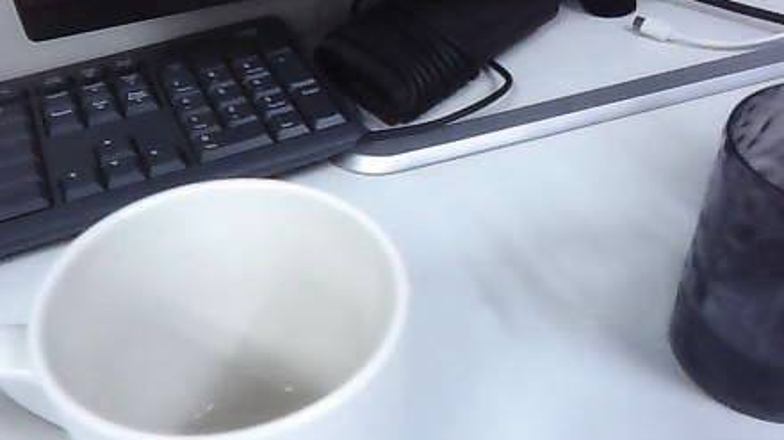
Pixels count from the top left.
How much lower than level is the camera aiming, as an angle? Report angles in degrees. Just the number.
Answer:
41
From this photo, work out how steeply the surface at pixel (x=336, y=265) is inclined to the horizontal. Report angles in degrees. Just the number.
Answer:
81
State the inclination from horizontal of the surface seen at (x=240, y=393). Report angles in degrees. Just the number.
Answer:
78
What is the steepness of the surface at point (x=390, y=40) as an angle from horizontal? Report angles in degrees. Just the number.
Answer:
14
